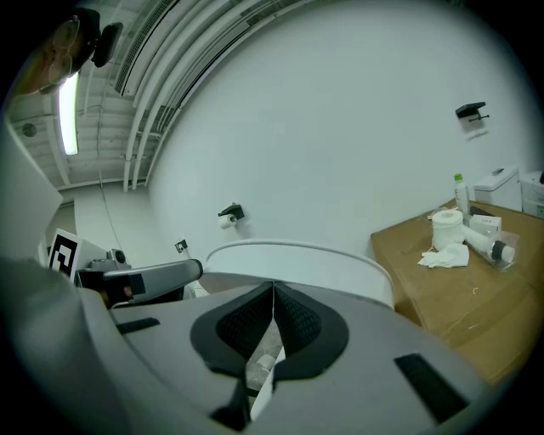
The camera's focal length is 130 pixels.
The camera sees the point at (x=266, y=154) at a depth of 0.737m.
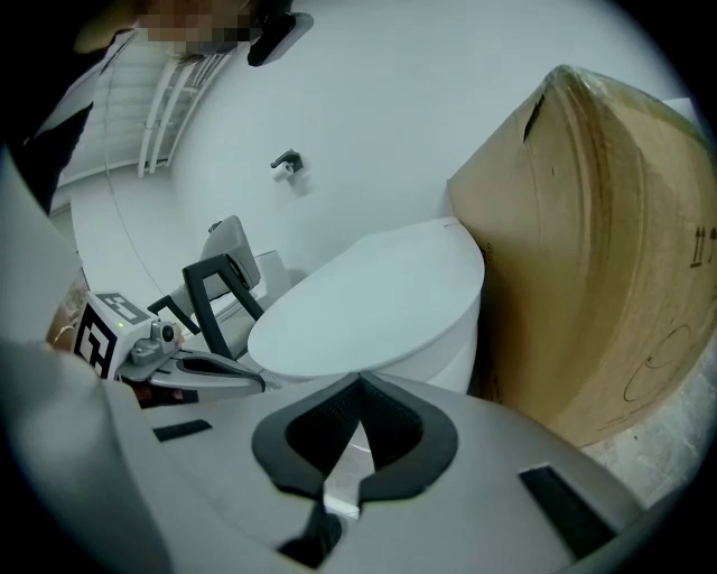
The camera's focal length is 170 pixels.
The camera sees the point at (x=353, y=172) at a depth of 0.780m.
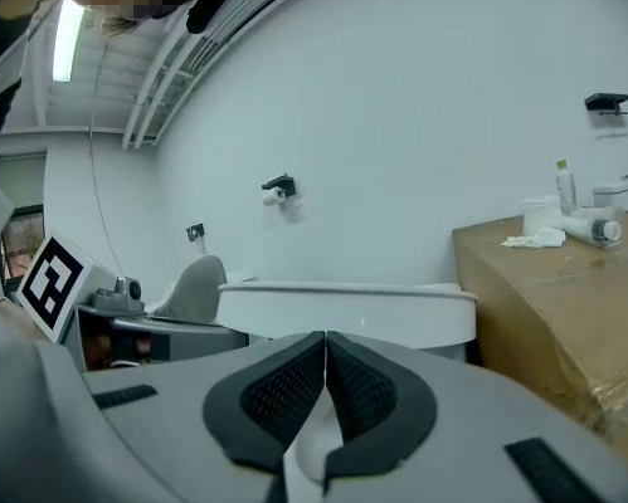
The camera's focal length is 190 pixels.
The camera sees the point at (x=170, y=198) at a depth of 1.947m.
